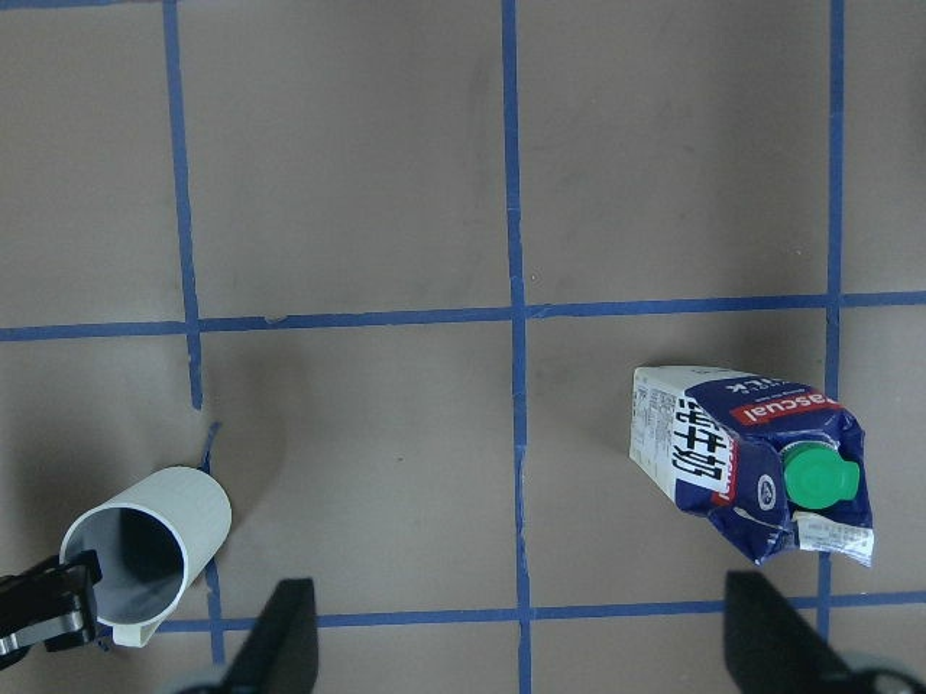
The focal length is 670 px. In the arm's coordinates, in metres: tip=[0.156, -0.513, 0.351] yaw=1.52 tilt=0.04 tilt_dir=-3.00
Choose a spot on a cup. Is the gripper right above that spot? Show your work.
Cup: pixel (178, 528)
Going straight down, the gripper lands at: (487, 397)
Gap right in the picture ≈ -0.202 m
Gap up in the picture ≈ -0.071 m
Picture right, in the arm's axes = (cos(yaw), sin(yaw)) = (cos(1.52), sin(1.52)) = (0.051, 0.999)
Picture up, in the arm's axes = (-sin(yaw), cos(yaw)) = (-0.999, 0.051)
Move = gap right * picture right + gap up * picture up = -0.202 * (0.051, 0.999) + (-0.071) * (-0.999, 0.051) = (0.061, -0.205) m
Target = tip + move = (0.156, -0.513) + (0.061, -0.205) = (0.217, -0.718) m
Distance to move = sqrt(0.061^2 + (-0.205)^2) = 0.214 m
Lined up (within 0.02 m)? 0.214 >= 0.02, so no
